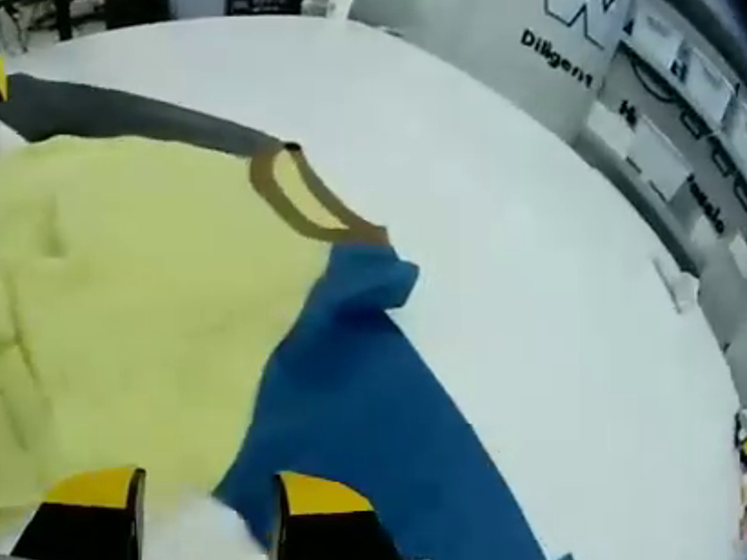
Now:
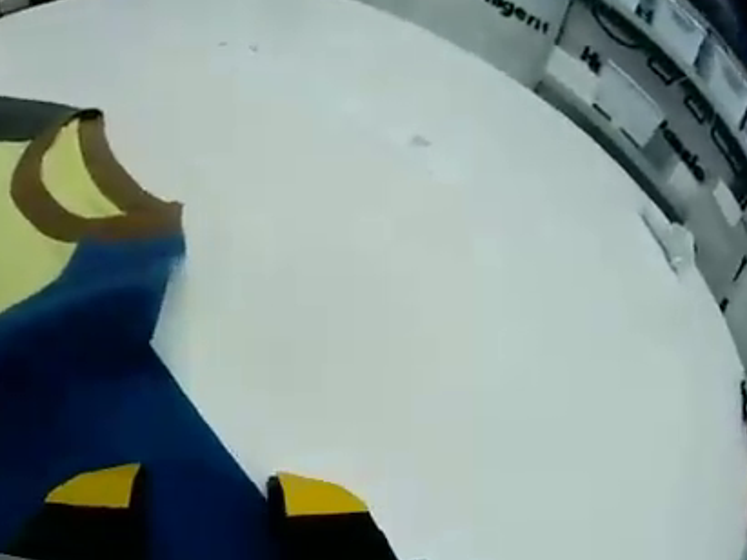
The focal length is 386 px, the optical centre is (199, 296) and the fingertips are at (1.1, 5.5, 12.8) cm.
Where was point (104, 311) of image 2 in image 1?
[368, 300]
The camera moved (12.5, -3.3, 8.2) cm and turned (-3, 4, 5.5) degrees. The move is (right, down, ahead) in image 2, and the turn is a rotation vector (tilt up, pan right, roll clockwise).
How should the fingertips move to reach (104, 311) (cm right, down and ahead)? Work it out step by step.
In image 1: (368, 300)
Lens distortion: too large to triangulate
Depth by eye ≈ 13.5 cm
Right of the camera = (x − centre x) × depth ÷ focal length = (104 − 199) × 13.5 ÷ 386 = -3.3 cm
Down from the camera = (y − centre y) × depth ÷ focal length = (311 − 296) × 13.5 ÷ 386 = 0.5 cm
From the fingertips = (right, down, depth) − fingertips = (-3.3, 0.5, 13.5) − (1.1, 5.5, 12.8) = (-4.4, -5.0, 0.7) cm
Is that point where the fingertips would close? no
